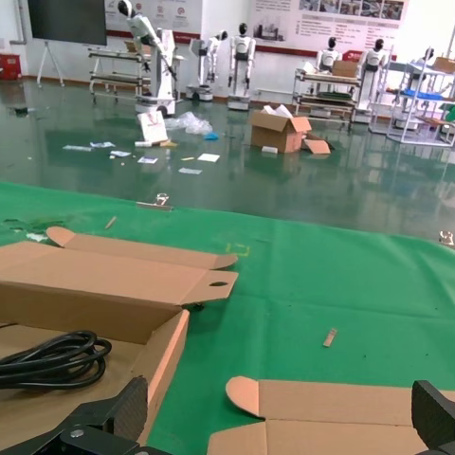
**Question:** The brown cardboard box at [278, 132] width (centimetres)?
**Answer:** 33.6

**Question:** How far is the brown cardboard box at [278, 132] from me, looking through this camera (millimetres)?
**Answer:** 4090

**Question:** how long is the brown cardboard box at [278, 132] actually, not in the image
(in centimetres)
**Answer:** 57.1

